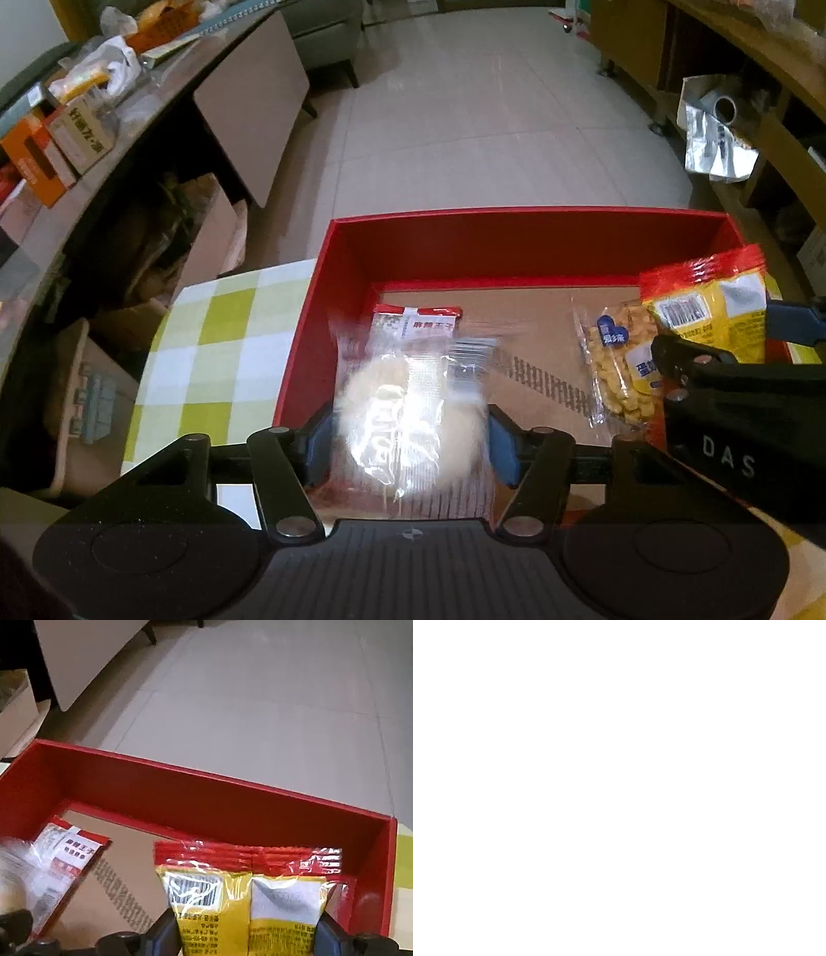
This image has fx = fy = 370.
Tell me the distance between the camera and the spot at x=212, y=785. Measure in millimetres.
243
Give me the depth of the spot at x=256, y=931. Measure in millimetres.
124
Is the spot at x=237, y=938 more in the foreground than the spot at x=231, y=762?
Yes
What's the length of the vector from the yellow-and-red snack packet @ x=247, y=909 to the spot at x=91, y=689, in millimetres?
1005
How far back from the lens is the yellow-and-red snack packet @ x=247, y=909, in millimetres?
125
I want the depth gap: how far behind the spot at x=295, y=889 is the spot at x=91, y=689, in millimetres?
882
What's the depth to the spot at x=156, y=661, in millimetres?
1104
